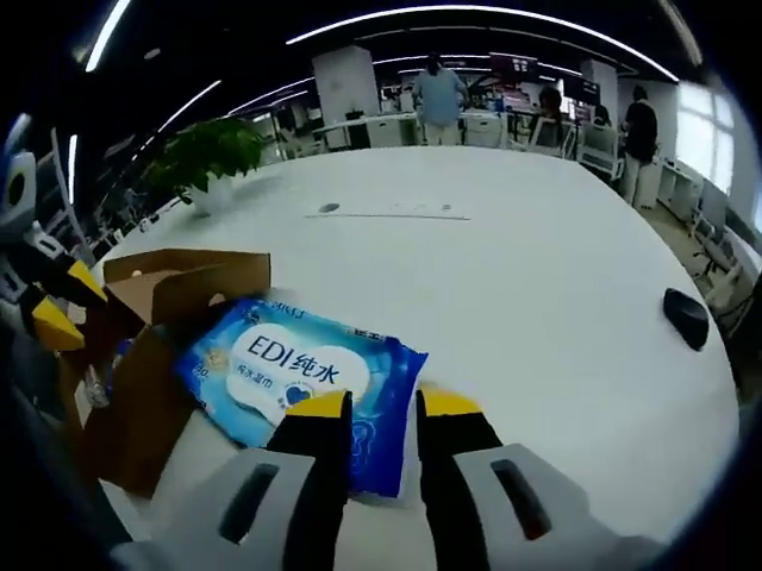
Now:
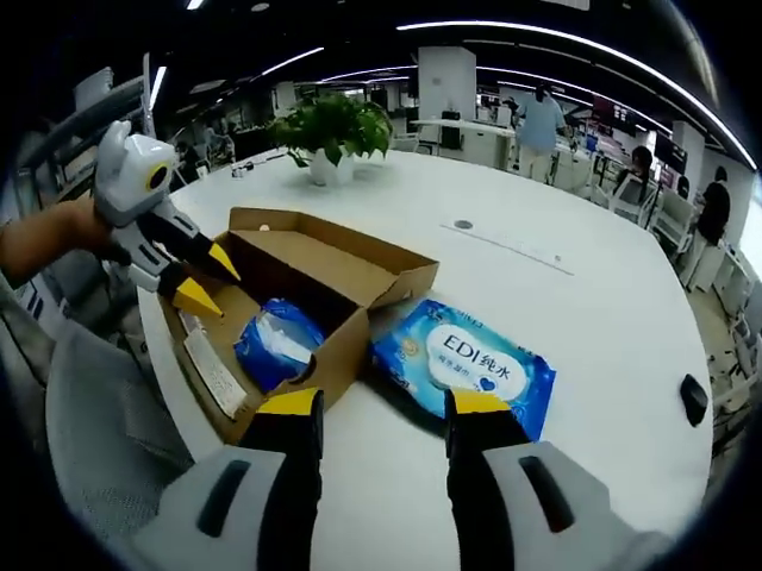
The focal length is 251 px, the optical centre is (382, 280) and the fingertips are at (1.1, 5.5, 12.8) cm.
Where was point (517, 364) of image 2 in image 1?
[355, 357]
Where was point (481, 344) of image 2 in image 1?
[300, 340]
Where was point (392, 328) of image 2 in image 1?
[195, 342]
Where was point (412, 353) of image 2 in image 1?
[218, 368]
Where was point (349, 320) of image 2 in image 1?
[133, 343]
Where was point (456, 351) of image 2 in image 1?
[261, 356]
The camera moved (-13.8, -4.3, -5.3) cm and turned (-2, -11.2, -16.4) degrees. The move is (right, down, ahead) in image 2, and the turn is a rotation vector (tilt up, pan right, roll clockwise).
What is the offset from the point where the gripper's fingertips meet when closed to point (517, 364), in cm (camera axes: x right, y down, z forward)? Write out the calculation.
In image 1: (355, 357)
Lens distortion: too large to triangulate
Estimated depth ≈ 22.0 cm
Right of the camera ≈ 13.8 cm
Down from the camera ≈ 8.6 cm
From the fingertips = (right, down, depth) - fingertips = (13.8, 8.6, 22.0) - (1.1, 5.5, 12.8) = (12.7, 3.1, 9.2) cm
Between the fingers? no
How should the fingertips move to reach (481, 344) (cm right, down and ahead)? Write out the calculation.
In image 1: (300, 340)
Lens distortion: too large to triangulate
Estimated depth ≈ 23.8 cm
Right of the camera ≈ 10.2 cm
Down from the camera ≈ 6.5 cm
From the fingertips = (right, down, depth) - fingertips = (10.2, 6.5, 23.8) - (1.1, 5.5, 12.8) = (9.1, 1.0, 11.0) cm
Between the fingers? no
